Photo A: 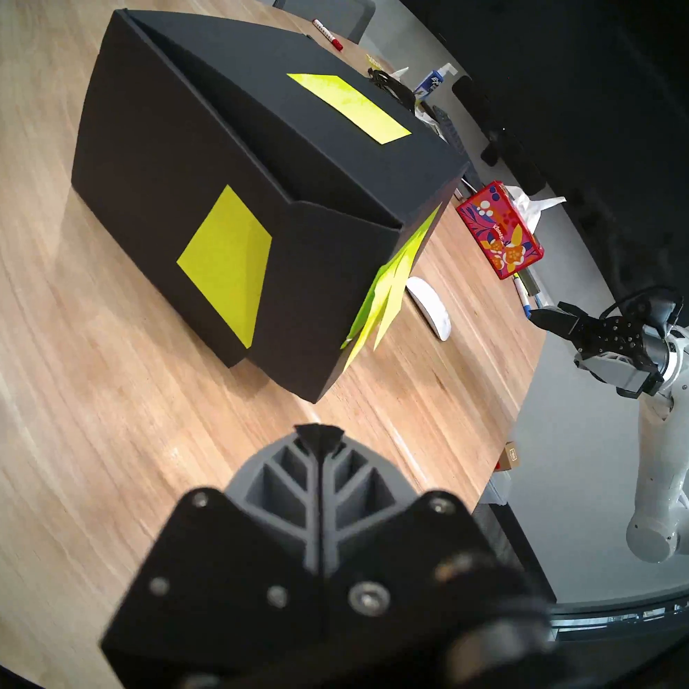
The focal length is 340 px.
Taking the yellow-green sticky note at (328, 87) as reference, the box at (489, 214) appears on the right side in the photo.
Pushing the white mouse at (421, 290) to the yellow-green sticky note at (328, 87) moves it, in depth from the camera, closer
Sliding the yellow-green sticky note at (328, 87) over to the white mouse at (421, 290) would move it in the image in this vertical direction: down.
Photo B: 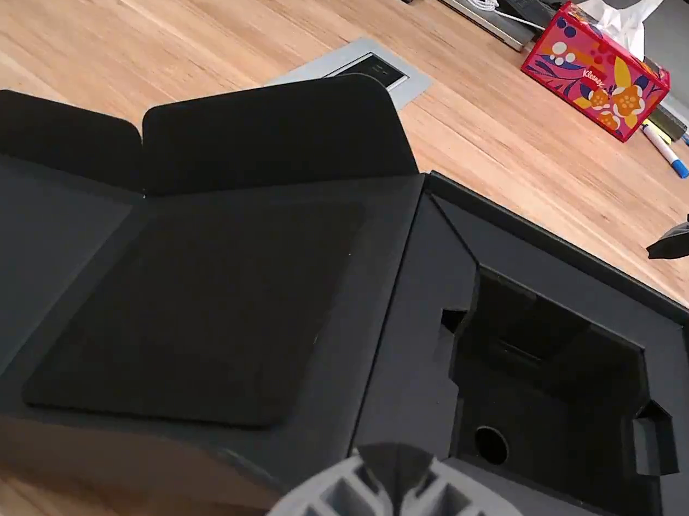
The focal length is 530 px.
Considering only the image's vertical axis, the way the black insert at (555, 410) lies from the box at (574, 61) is down.
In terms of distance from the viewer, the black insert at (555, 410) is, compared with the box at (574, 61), closer.
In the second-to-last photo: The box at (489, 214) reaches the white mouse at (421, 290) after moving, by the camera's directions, 266 mm to the left, 243 mm down and 289 mm back.
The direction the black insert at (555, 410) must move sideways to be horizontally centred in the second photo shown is left.
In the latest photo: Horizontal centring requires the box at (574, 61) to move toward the left.
